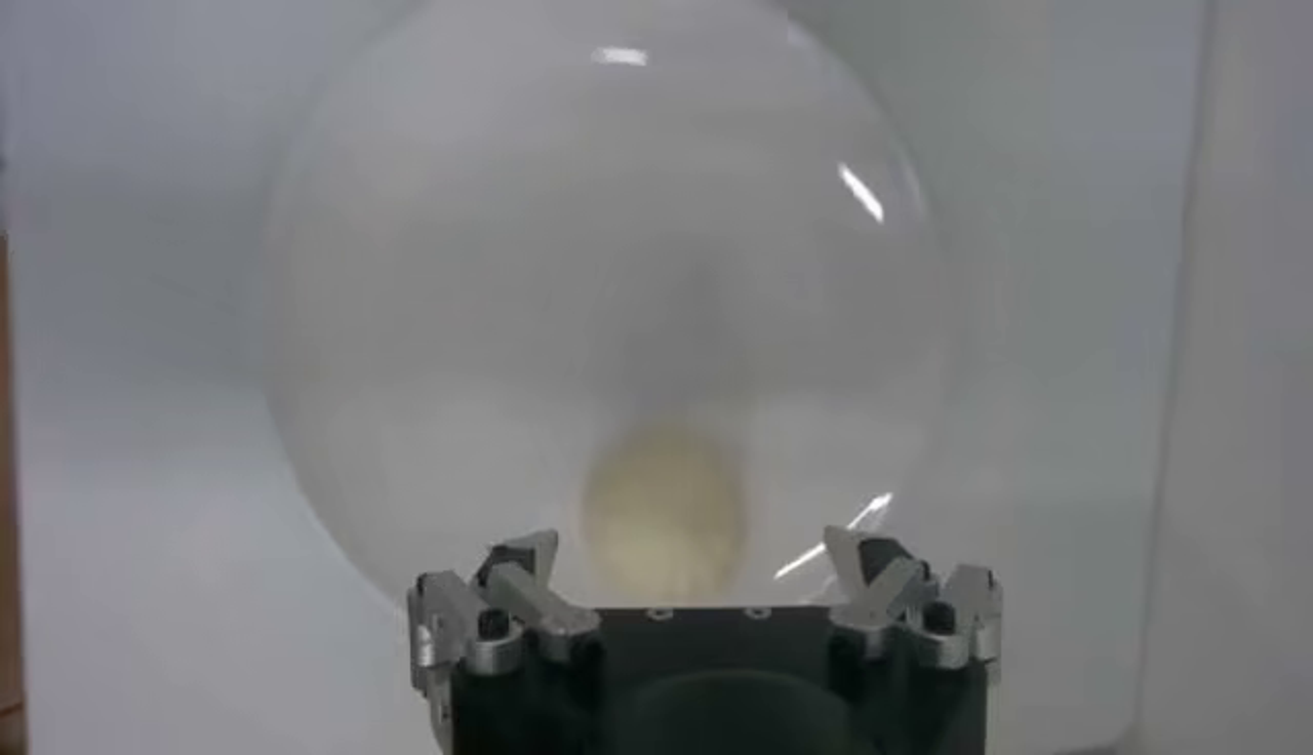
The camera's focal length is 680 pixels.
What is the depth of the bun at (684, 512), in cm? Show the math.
Physical size ~ 8.5 cm
Endpoints: (581, 512), (747, 512)
Size in pixels = 747 - 581 = 166 px
Depth = focal length * physical size / size in pixels = 680 * 8.5 / 166 = 34.8 cm
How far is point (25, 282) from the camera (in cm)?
26.8
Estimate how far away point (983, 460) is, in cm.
38.4
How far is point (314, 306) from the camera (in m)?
0.286
